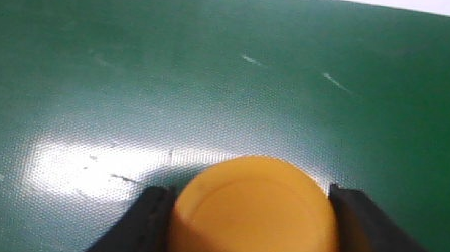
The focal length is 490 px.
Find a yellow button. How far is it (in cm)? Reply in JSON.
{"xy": [255, 240], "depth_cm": 10.4}
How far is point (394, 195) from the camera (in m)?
0.184
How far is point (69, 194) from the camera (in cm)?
17.5
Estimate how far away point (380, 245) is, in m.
0.091
